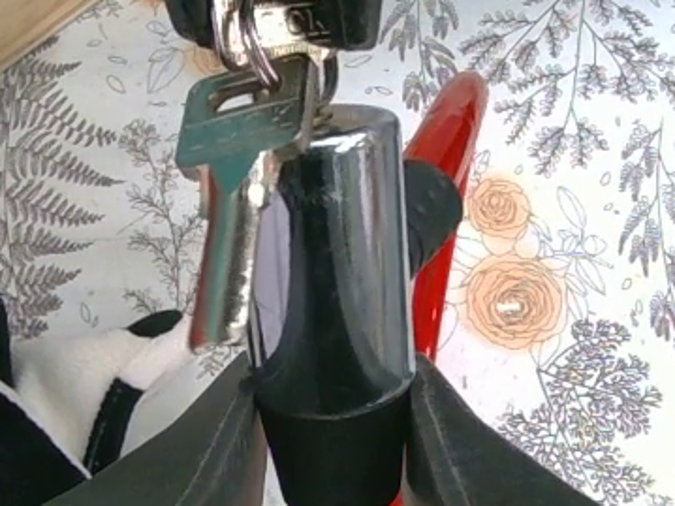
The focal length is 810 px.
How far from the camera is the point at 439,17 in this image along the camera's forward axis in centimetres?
37.8

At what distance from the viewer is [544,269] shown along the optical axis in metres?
0.33

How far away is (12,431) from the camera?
256 millimetres

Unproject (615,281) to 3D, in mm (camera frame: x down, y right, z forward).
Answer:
(12, 113, 326)

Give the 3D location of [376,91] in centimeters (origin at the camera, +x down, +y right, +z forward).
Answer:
(-7.2, 1.8, 36.4)

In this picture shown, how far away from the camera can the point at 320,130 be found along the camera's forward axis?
0.10m

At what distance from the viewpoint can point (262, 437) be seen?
12.6cm

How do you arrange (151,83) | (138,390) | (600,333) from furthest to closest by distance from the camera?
(151,83)
(600,333)
(138,390)

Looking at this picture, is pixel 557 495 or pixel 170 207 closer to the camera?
pixel 557 495

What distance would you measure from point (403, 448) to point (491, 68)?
27.7 centimetres

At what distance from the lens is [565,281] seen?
32.7 centimetres

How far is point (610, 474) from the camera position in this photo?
11.72 inches

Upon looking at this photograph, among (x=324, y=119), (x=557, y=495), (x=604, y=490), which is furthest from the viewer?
(x=604, y=490)

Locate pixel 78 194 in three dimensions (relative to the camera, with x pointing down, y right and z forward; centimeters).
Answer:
(-2.5, -11.3, 35.2)

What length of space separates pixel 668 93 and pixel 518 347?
0.452 feet

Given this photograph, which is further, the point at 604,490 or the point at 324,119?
the point at 604,490

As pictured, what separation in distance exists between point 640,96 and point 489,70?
67 millimetres

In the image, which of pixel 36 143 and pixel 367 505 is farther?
pixel 36 143

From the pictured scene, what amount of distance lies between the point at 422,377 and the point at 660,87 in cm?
28.0

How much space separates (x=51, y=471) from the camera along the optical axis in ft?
0.86

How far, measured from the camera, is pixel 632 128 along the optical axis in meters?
0.35

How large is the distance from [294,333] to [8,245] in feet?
0.89

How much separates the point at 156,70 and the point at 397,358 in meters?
0.29
